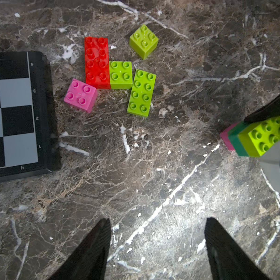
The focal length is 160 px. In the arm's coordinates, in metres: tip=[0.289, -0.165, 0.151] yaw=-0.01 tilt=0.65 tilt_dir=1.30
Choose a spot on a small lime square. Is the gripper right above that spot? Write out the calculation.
Small lime square: pixel (120, 74)
Spot straight below the gripper: (137, 188)
Gap right in the image ≈ -0.027 m
Gap up in the image ≈ 0.150 m
Image right, in the arm's axes = (cos(yaw), sin(yaw)) = (cos(-0.01), sin(-0.01)) = (1.000, -0.010)
Image up, in the arm's axes = (-sin(yaw), cos(yaw)) = (0.010, 1.000)
Move = gap right × image right + gap up × image up = -0.027 × (1.000, -0.010) + 0.150 × (0.010, 1.000) = (-0.025, 0.150) m
Target = tip + move = (0.289, -0.165) + (-0.025, 0.150) = (0.264, -0.015) m
Length of the move = √((-0.025)² + 0.150²) = 0.152 m
Lined up (within 0.02 m)? 0.152 ≥ 0.02, so no
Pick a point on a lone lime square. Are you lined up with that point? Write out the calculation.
Lone lime square: pixel (143, 41)
Spot straight below the gripper: (137, 188)
Gap right in the image ≈ 0.004 m
Gap up in the image ≈ 0.199 m
Image right, in the arm's axes = (cos(yaw), sin(yaw)) = (cos(-0.01), sin(-0.01)) = (1.000, -0.010)
Image up, in the arm's axes = (-sin(yaw), cos(yaw)) = (0.010, 1.000)
Move = gap right × image right + gap up × image up = 0.004 × (1.000, -0.010) + 0.199 × (0.010, 1.000) = (0.006, 0.199) m
Target = tip + move = (0.289, -0.165) + (0.006, 0.199) = (0.295, 0.034) m
Length of the move = √(0.006² + 0.199²) = 0.199 m
Lined up (within 0.02 m)? 0.199 ≥ 0.02, so no
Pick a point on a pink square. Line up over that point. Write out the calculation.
Pink square: pixel (79, 95)
Spot straight below the gripper: (137, 188)
Gap right in the image ≈ -0.079 m
Gap up in the image ≈ 0.118 m
Image right, in the arm's axes = (cos(yaw), sin(yaw)) = (cos(-0.01), sin(-0.01)) = (1.000, -0.010)
Image up, in the arm's axes = (-sin(yaw), cos(yaw)) = (0.010, 1.000)
Move = gap right × image right + gap up × image up = -0.079 × (1.000, -0.010) + 0.118 × (0.010, 1.000) = (-0.078, 0.119) m
Target = tip + move = (0.289, -0.165) + (-0.078, 0.119) = (0.211, -0.046) m
Length of the move = √((-0.078)² + 0.119²) = 0.142 m
Lined up to begin with (within 0.02 m)? 0.142 ≥ 0.02, so no
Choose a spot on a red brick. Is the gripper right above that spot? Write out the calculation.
Red brick: pixel (97, 62)
Spot straight below the gripper: (137, 188)
Gap right in the image ≈ -0.059 m
Gap up in the image ≈ 0.162 m
Image right, in the arm's axes = (cos(yaw), sin(yaw)) = (cos(-0.01), sin(-0.01)) = (1.000, -0.010)
Image up, in the arm's axes = (-sin(yaw), cos(yaw)) = (0.010, 1.000)
Move = gap right × image right + gap up × image up = -0.059 × (1.000, -0.010) + 0.162 × (0.010, 1.000) = (-0.057, 0.163) m
Target = tip + move = (0.289, -0.165) + (-0.057, 0.163) = (0.232, -0.002) m
Length of the move = √((-0.057)² + 0.163²) = 0.173 m
Lined up (within 0.02 m)? 0.173 ≥ 0.02, so no
